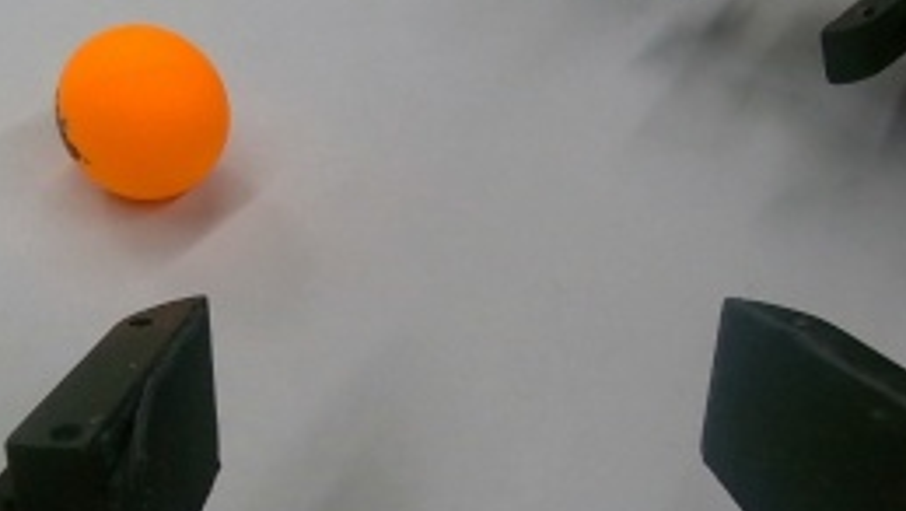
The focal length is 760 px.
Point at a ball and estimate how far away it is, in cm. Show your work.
Position in the image: (141, 113)
Opposite edges: (143, 26), (143, 201)
Size in the image = 201 - 26 = 175 px
Physical size: about 4.0 cm
Distance = focal length * physical size / size in the image = 760 * 4.0 / 175 = 17.4 cm
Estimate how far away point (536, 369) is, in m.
0.189
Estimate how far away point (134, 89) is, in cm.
17.0
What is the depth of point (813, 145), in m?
0.271
